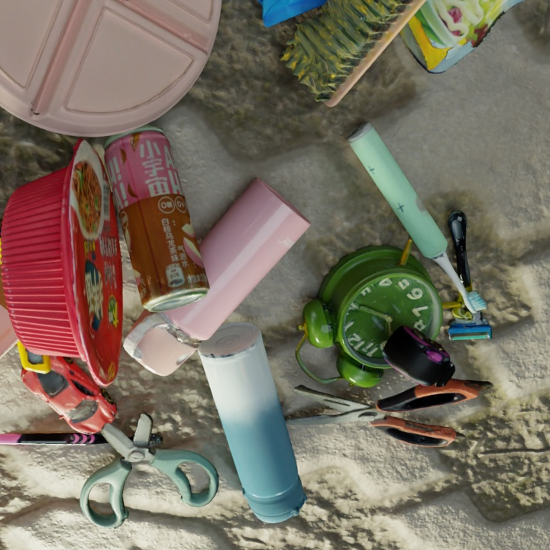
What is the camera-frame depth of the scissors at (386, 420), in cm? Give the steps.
Edges: (294, 387), (491, 386)
Real size across the view ~ 20.3 cm
Apparent size = sqrt((491 - 294)**2 + (387 - 386)**2) = 197 px
Focal length ~ 700 px
Depth = focal length * real size / apparent size = 700 * 20.3 / 197 = 72.1 cm
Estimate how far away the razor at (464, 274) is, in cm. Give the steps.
Edges: (462, 211), (461, 340)
Real size across the view ~ 12.9 cm
Apparent size = sqrt((462 - 461)**2 + (340 - 211)**2) = 129 px
Depth = focal length * real size / apparent size = 700 * 12.9 / 129 = 70.0 cm
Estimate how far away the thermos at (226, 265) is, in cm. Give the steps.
Edges: (284, 200), (140, 364)
Real size across the view ~ 19.8 cm
Apparent size = sqrt((284 - 140)**2 + (364 - 200)**2) = 218 px
Depth = focal length * real size / apparent size = 700 * 19.8 / 218 = 63.6 cm
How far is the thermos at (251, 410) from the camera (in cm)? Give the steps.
Edges: (223, 325), (285, 520)
Real size across the view ~ 20.8 cm
Apparent size = sqrt((285 - 223)**2 + (520 - 325)**2) = 205 px
Depth = focal length * real size / apparent size = 700 * 20.8 / 205 = 71.0 cm
